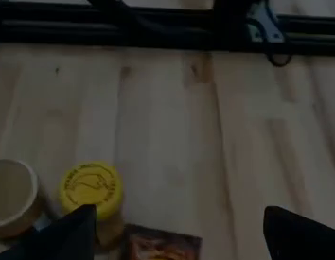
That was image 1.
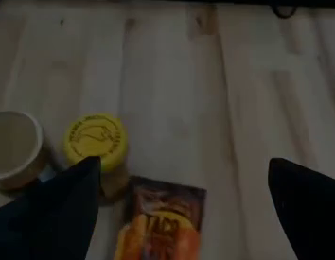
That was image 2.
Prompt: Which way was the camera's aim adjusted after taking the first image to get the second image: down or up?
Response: down

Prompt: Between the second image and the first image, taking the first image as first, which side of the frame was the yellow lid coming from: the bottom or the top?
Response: the bottom

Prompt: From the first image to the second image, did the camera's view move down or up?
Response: down

